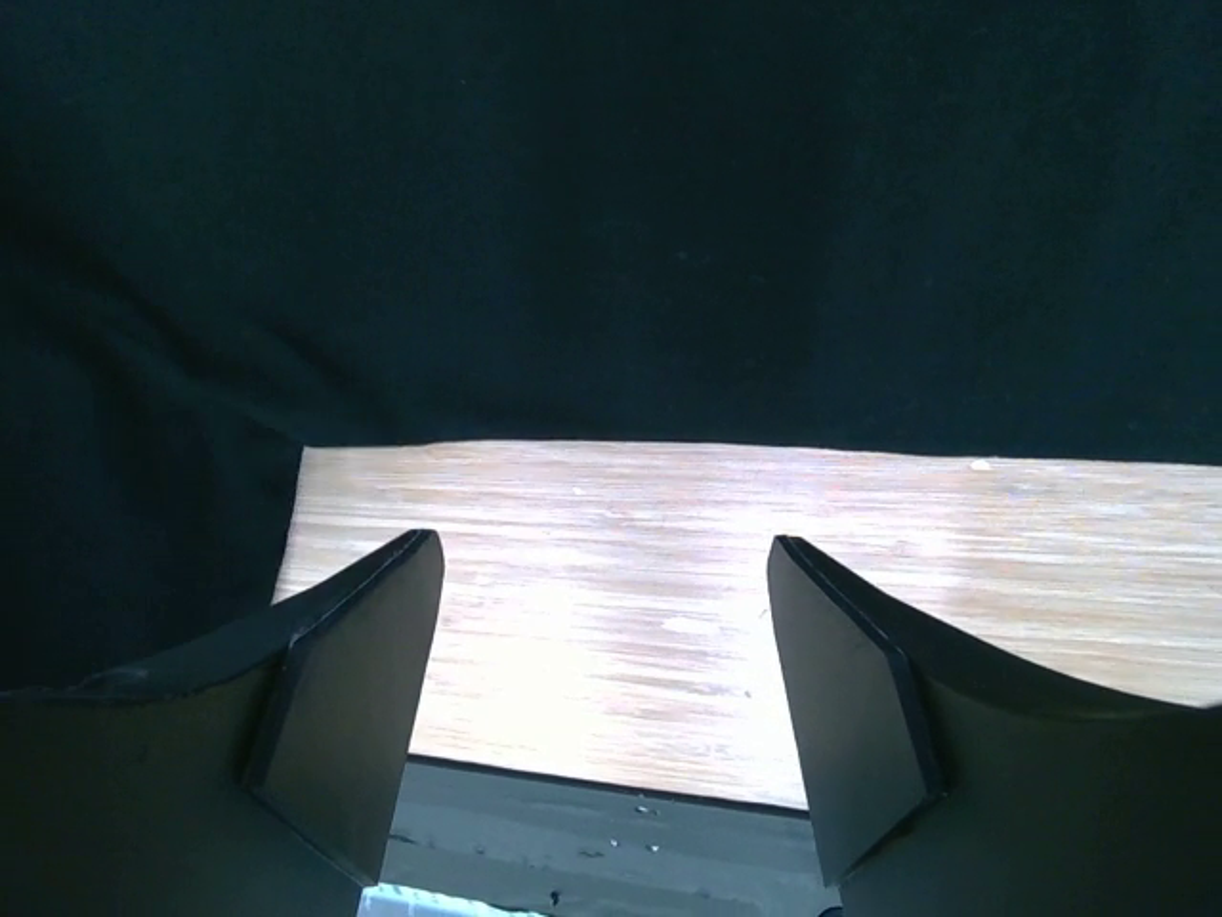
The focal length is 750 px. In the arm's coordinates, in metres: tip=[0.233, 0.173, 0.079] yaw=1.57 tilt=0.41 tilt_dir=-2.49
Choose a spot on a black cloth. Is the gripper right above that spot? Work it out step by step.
Black cloth: at (863, 224)
Where the gripper would land: (666, 402)
Error right in the image ~ 0.043 m
Error up in the image ~ 0.050 m
Image right, in the arm's axes = (cos(yaw), sin(yaw)) = (cos(1.57), sin(1.57)) = (0.001, 1.000)
Image up, in the arm's axes = (-sin(yaw), cos(yaw)) = (-1.000, 0.001)
Move = error right * image right + error up * image up = 0.043 * (0.001, 1.000) + 0.050 * (-1.000, 0.001) = (-0.050, 0.043) m
Goal = tip + move = (0.233, 0.173) + (-0.050, 0.043) = (0.183, 0.216) m
Distance to move = sqrt((-0.050)**2 + 0.043**2) = 0.066 m
Lined up (within 0.02 m)? 0.066 >= 0.02, so no
